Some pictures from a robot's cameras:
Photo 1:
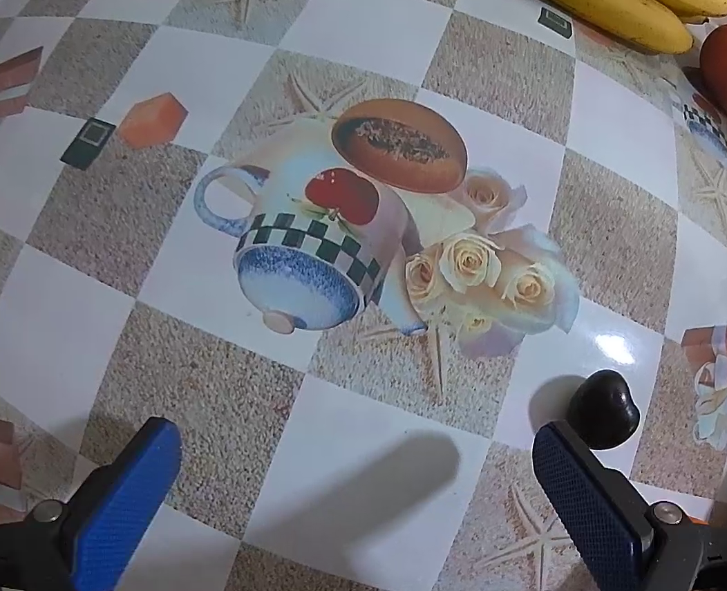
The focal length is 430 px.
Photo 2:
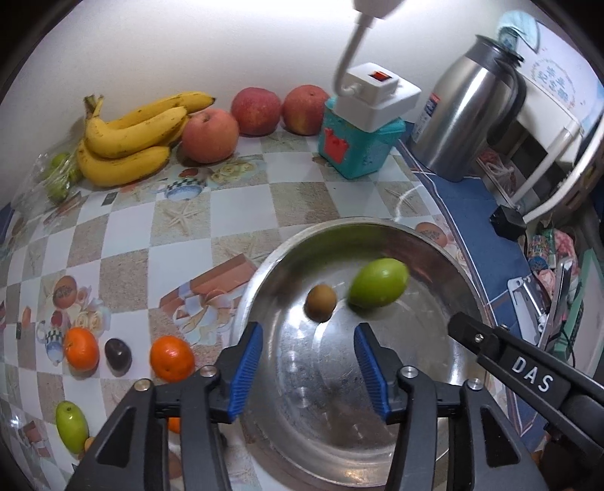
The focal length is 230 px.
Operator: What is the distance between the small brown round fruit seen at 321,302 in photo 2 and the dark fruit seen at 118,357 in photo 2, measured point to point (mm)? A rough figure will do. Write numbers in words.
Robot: one hundred seventy-four millimetres
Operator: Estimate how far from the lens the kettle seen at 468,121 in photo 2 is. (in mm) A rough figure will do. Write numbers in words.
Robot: two hundred thirty-three millimetres
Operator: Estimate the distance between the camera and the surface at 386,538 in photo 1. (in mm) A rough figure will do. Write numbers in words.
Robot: one hundred twenty-two millimetres
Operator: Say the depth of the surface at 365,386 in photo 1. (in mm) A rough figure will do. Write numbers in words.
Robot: one hundred thirty-four millimetres
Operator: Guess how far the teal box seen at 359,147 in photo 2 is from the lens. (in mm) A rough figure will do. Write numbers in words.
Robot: two hundred twenty-four millimetres
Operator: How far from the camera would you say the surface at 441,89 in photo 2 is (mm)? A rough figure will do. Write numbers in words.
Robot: two hundred thirty millimetres
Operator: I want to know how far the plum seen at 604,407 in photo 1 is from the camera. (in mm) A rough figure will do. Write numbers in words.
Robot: one hundred nineteen millimetres
